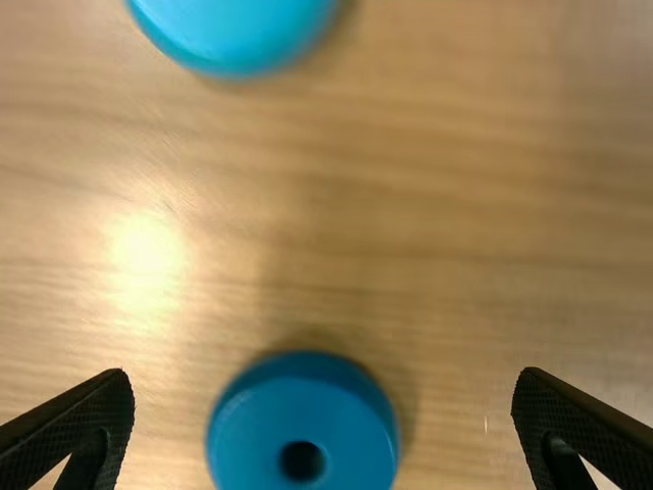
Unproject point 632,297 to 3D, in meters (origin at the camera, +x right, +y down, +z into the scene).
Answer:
(0.108, 0.018, 0.136)

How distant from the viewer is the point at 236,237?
0.138 meters

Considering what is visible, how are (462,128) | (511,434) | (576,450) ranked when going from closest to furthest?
1. (576,450)
2. (462,128)
3. (511,434)

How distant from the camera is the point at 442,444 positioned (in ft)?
0.492

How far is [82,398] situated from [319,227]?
0.084 meters

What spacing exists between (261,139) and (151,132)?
3.7 cm

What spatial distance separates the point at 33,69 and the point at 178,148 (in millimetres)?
54

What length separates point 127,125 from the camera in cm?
13.2

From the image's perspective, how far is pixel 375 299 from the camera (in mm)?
140

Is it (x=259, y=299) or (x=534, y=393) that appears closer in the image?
(x=534, y=393)

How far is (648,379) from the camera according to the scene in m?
0.141

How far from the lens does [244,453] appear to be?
0.131 metres

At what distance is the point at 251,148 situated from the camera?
0.132 m

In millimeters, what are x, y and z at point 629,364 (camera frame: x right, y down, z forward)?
(111, 42, 141)

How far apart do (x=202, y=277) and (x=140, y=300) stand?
0.026 meters

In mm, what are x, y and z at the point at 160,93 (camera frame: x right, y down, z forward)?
(-53, -51, 130)

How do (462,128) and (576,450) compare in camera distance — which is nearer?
(576,450)

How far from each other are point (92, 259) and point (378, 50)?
0.122 meters

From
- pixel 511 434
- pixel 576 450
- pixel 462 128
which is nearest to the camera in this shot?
pixel 576 450

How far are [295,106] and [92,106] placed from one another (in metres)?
0.069

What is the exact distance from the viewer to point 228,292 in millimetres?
142

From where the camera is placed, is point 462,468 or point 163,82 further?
point 462,468

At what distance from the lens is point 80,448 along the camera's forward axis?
0.081 metres
